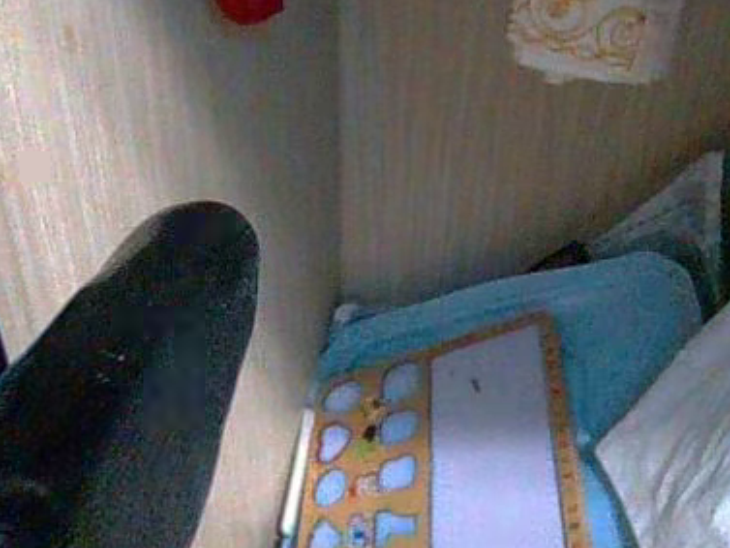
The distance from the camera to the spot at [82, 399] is 0.068 metres.
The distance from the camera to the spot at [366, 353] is 0.619 metres.
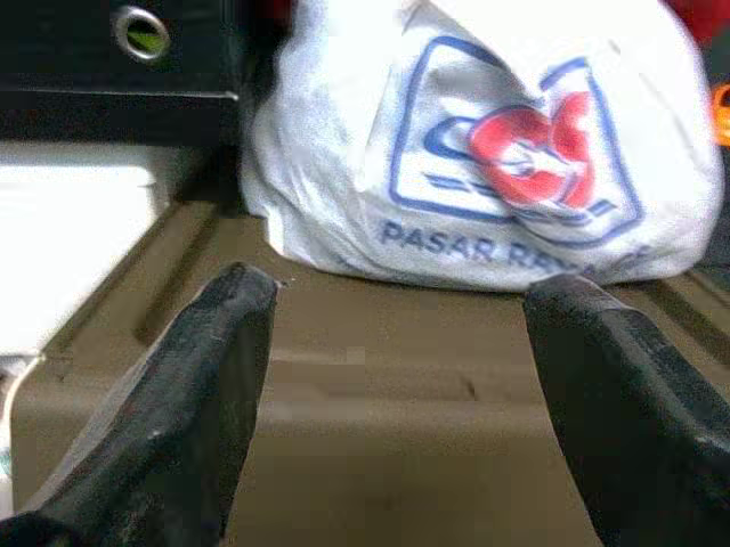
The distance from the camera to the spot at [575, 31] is 0.244 metres.
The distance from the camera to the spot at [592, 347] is 0.074 metres.
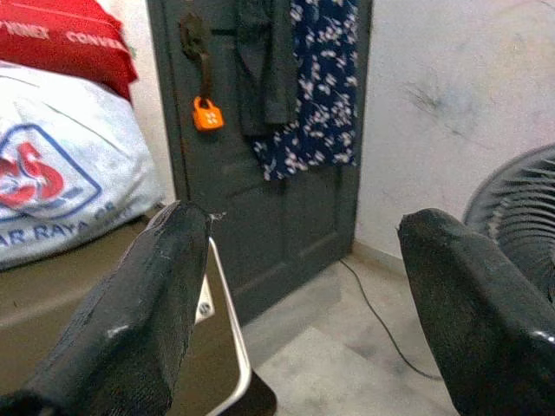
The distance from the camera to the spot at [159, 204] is 0.481 metres.
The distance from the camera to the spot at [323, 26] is 0.954 metres.
